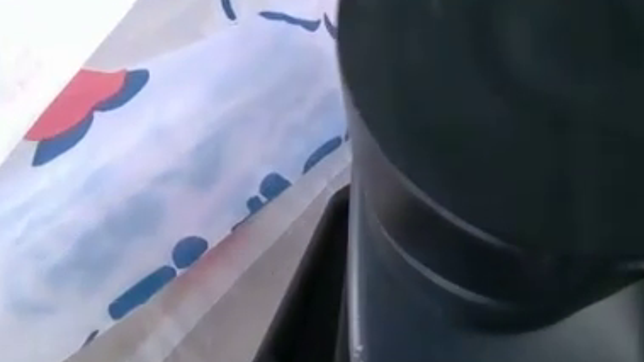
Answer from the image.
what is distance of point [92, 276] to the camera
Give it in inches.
5.4 in
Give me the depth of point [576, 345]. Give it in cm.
6.3 cm
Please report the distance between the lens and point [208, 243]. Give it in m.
0.147 m
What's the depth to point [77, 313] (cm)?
13.6 cm
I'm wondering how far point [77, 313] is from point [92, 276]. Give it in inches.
0.4 in
